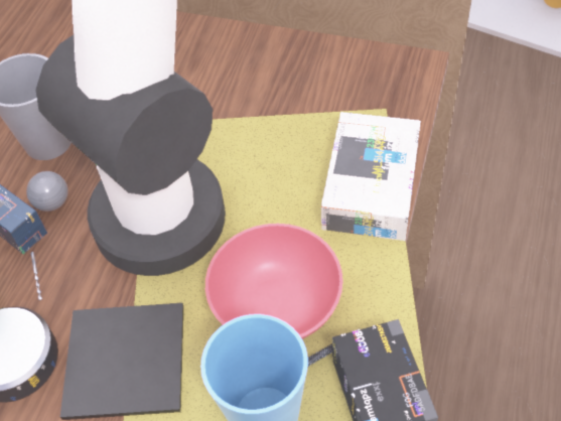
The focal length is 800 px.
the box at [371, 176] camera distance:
81 cm.
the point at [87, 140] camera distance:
67 cm.
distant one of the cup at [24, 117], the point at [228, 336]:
The cup at [24, 117].
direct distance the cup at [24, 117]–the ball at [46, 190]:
8 cm.
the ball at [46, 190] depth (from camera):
84 cm.
